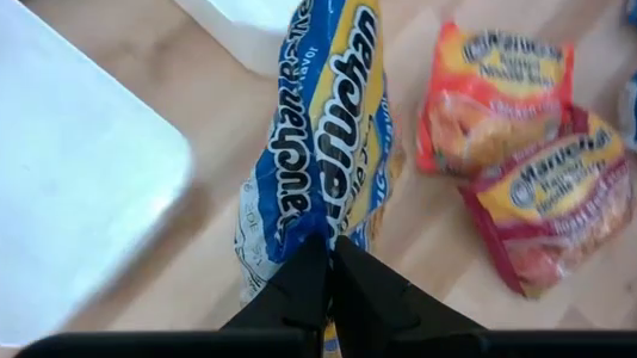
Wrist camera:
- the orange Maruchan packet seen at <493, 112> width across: 113mm
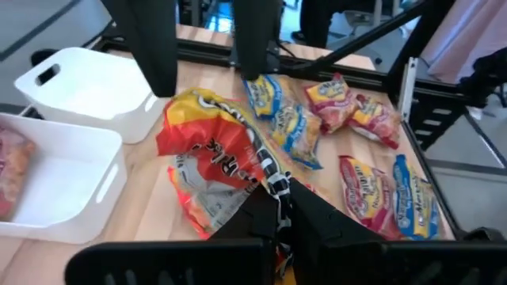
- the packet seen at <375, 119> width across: 96mm
